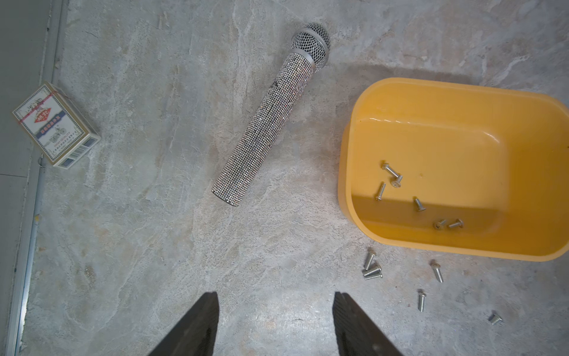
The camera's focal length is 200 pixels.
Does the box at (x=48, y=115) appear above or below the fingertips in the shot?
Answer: above
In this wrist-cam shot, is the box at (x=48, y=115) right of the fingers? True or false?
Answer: false
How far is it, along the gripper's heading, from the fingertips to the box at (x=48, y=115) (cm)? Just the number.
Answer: 19.7
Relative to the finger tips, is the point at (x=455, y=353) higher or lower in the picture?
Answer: lower
